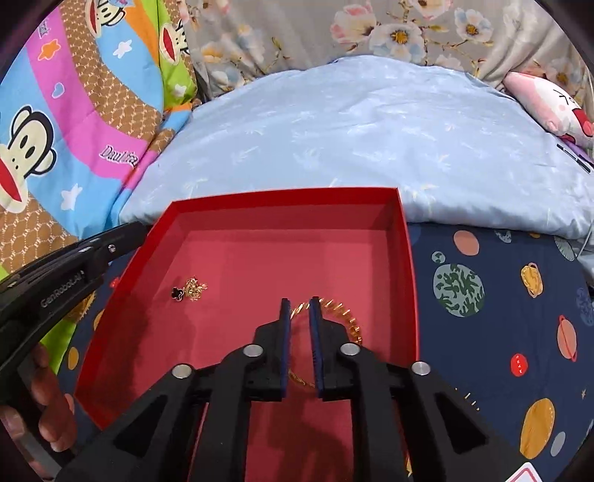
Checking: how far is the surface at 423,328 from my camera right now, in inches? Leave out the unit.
5.7

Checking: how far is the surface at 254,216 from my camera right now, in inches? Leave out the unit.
9.0

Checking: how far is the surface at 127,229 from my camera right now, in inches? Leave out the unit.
4.9

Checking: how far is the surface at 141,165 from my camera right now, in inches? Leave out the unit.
14.0

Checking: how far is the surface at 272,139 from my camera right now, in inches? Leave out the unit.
12.5

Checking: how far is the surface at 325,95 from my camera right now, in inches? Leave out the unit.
18.0

